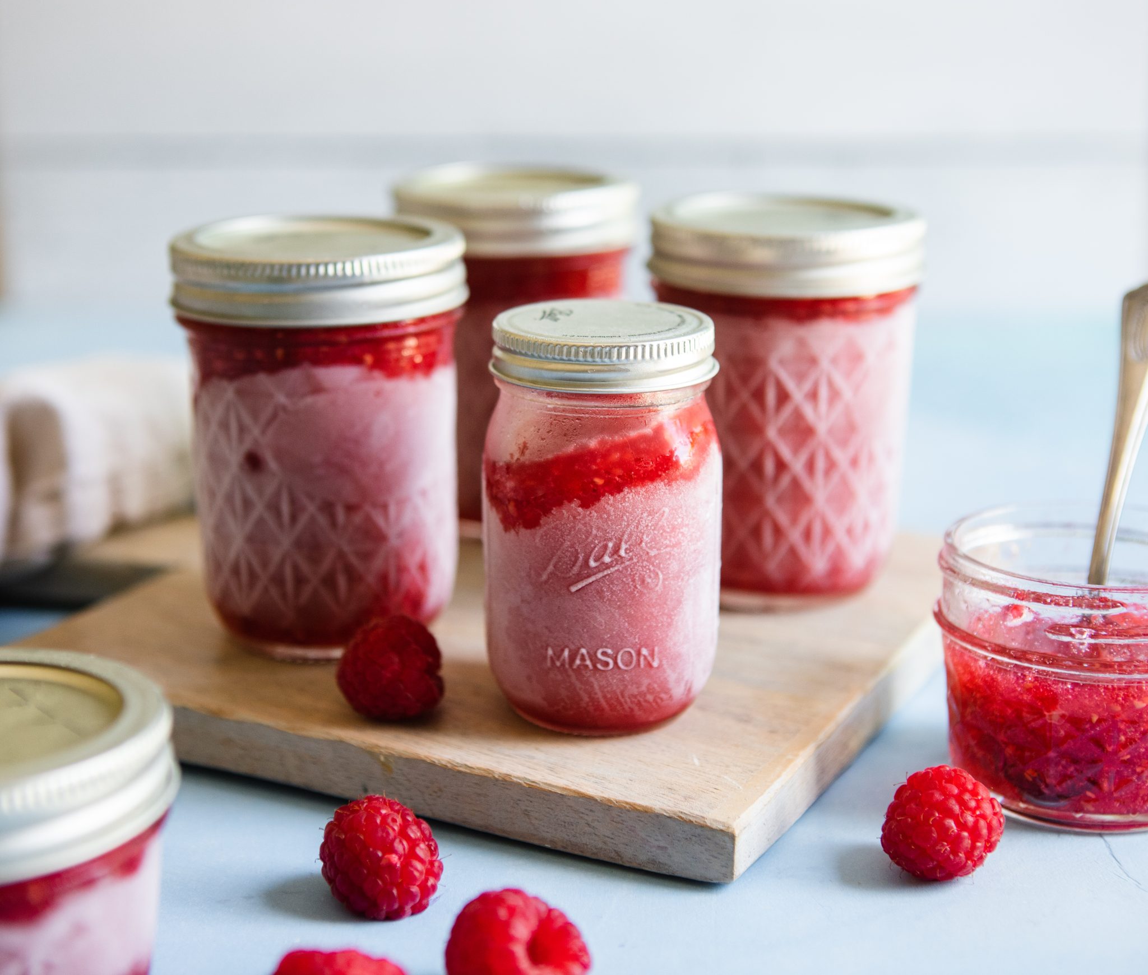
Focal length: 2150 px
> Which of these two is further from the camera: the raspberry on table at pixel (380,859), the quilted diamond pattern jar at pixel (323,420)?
The quilted diamond pattern jar
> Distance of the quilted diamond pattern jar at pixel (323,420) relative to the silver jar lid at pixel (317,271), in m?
0.036 metres
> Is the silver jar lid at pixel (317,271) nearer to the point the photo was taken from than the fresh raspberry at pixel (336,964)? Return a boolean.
False
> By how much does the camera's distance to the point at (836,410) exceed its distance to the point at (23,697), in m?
0.131 metres
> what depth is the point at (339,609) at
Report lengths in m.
0.535 metres
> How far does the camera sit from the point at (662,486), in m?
0.476 metres
